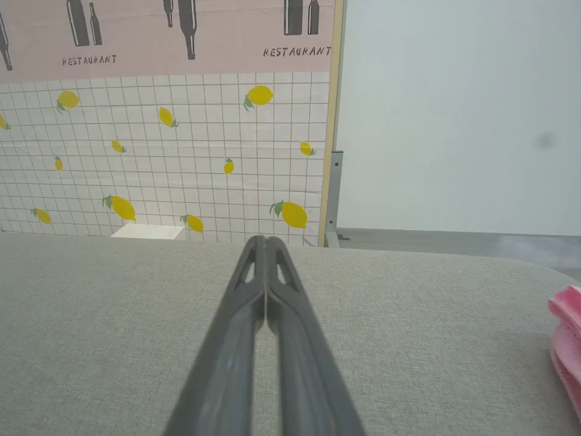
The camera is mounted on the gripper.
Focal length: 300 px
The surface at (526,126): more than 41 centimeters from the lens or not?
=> yes
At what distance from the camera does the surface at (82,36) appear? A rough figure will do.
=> around 0.75 meters
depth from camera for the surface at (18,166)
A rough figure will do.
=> around 0.92 meters
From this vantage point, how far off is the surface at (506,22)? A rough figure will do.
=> around 0.84 meters
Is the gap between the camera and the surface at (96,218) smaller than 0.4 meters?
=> no
